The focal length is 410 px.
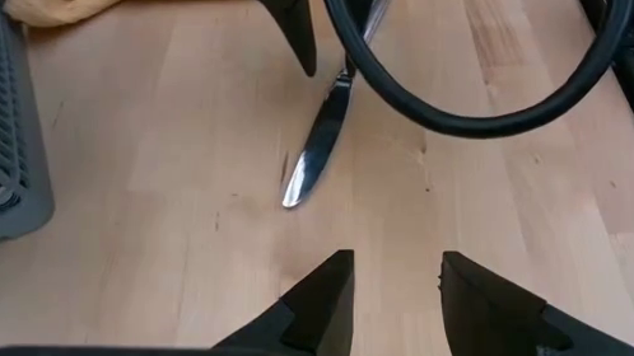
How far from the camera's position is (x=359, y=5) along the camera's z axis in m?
0.235

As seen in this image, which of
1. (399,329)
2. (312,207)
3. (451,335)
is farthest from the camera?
(312,207)

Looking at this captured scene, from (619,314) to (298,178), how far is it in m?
0.193

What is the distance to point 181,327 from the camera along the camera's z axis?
21.8 cm

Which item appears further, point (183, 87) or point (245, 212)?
point (183, 87)

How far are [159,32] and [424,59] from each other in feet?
0.698

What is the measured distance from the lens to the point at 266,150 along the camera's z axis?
0.901 ft

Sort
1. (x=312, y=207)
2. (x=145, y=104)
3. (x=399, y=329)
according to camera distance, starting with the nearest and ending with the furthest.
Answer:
(x=399, y=329)
(x=312, y=207)
(x=145, y=104)

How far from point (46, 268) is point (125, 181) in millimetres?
66

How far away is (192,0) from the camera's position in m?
0.367

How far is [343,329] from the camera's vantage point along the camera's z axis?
0.272 ft

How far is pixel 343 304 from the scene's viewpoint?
8.2 centimetres

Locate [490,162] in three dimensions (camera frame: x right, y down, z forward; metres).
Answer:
(0.110, -0.010, 0.254)

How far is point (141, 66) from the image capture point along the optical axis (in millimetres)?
327

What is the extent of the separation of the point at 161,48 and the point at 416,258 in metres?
0.256

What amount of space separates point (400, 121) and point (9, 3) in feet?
1.000

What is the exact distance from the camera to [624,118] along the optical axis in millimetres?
263

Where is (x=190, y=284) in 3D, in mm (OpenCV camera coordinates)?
(-69, 59, 230)

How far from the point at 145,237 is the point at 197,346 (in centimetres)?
7.4

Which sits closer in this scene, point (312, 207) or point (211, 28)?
point (312, 207)

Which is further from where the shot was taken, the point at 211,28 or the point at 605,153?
the point at 211,28

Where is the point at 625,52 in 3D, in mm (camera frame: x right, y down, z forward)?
(225, -92, 287)

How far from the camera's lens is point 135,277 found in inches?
9.26
